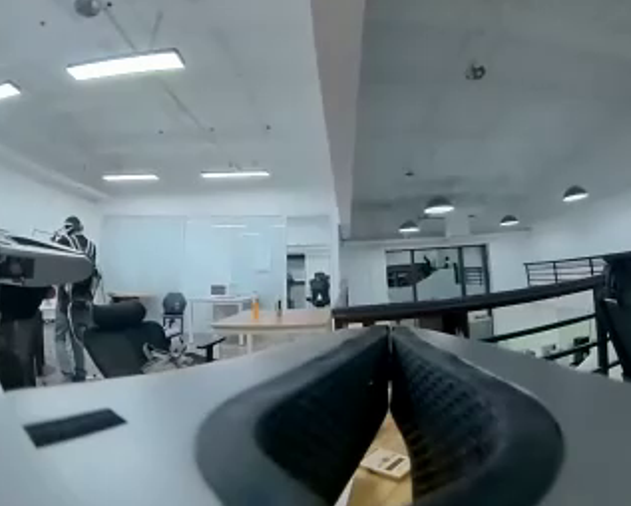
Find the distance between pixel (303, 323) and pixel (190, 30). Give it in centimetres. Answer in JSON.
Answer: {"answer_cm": 314.8}
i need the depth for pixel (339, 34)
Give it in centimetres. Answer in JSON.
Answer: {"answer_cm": 105.0}
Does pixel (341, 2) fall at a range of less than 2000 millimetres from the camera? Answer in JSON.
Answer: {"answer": true}
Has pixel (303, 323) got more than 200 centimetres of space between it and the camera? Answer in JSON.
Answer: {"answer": true}
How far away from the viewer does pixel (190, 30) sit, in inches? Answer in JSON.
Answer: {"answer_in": 104.9}
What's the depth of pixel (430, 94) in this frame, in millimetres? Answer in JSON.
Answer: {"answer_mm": 3506}
